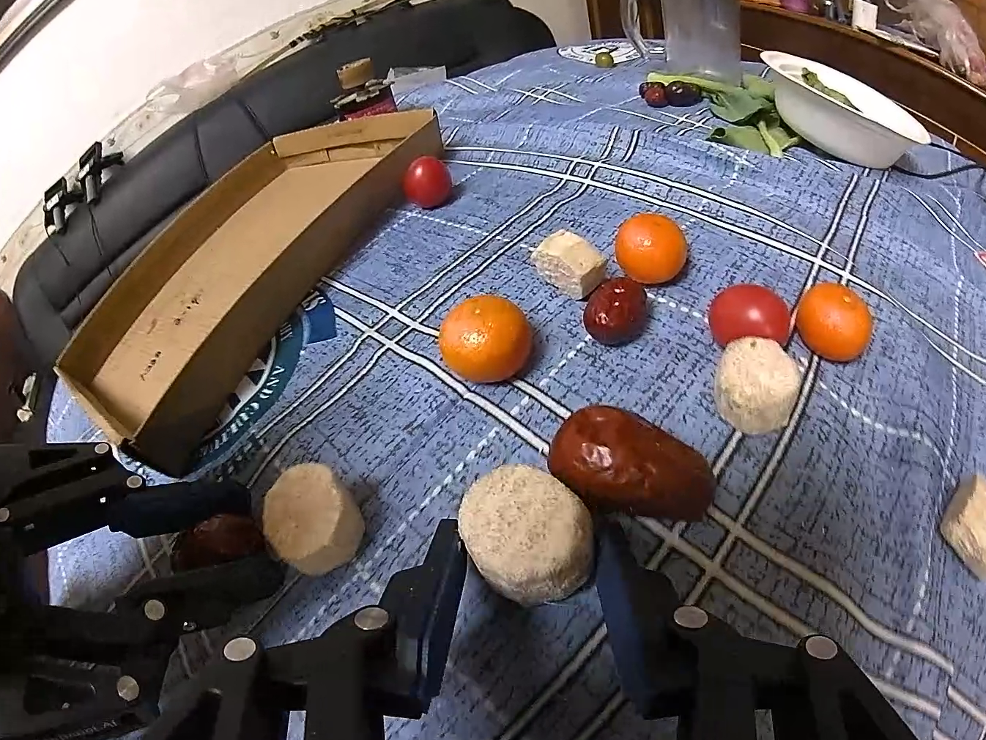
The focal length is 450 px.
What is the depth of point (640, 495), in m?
0.114
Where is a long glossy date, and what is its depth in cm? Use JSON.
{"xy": [628, 472], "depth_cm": 11.6}
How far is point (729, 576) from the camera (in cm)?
11.8
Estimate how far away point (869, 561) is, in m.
0.108
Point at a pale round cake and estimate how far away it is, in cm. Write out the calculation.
Position in the image: (524, 535)
Endpoints: (473, 561), (585, 507)
Size in pixels = sqrt((585 - 473)**2 + (561 - 507)**2) = 124 px
Real size ~ 3.0 cm
Distance = focal length * real size / size in pixels = 450 * 3.0 / 124 = 10.9 cm
